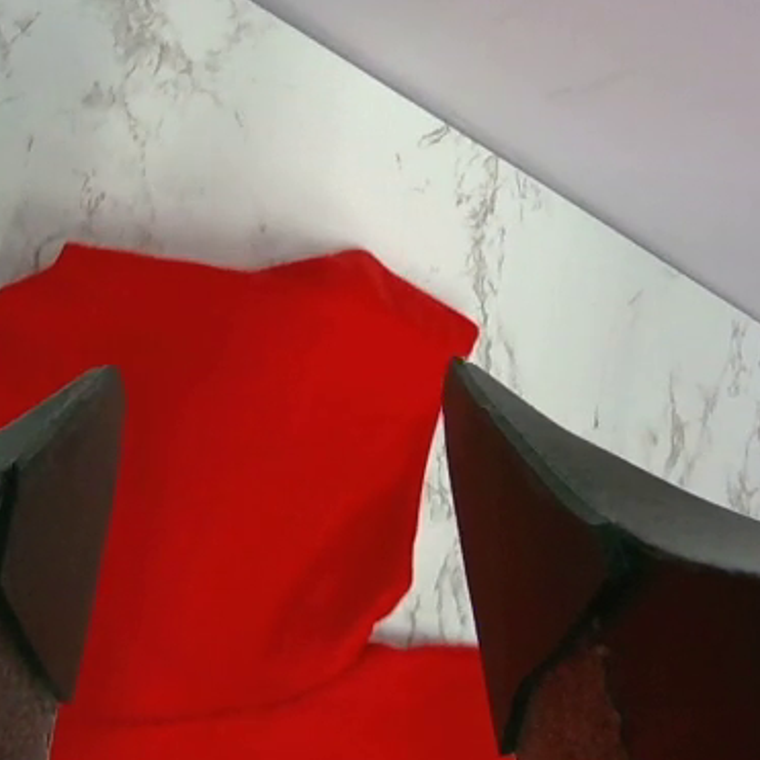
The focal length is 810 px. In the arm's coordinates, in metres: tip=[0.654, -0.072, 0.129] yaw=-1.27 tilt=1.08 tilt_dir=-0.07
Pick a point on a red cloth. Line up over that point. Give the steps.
Red cloth: pixel (283, 386)
Spot straight below the gripper: (82, 373)
Error right in the image ≈ 0.067 m
Error up in the image ≈ -0.005 m
Image right, in the arm's axes = (cos(yaw), sin(yaw)) = (cos(-1.27), sin(-1.27)) = (0.296, -0.955)
Image up, in the arm's axes = (-sin(yaw), cos(yaw)) = (0.955, 0.296)
Move = error right * image right + error up * image up = 0.067 * (0.296, -0.955) + (-0.005) * (0.955, 0.296) = (0.015, -0.065) m
New position = tip + move = (0.654, -0.072) + (0.015, -0.065) = (0.669, -0.137) m
Length of the move = sqrt(0.015^2 + (-0.065)^2) = 0.067 m
Already lined up (within 0.02 m)? 0.067 >= 0.02, so no
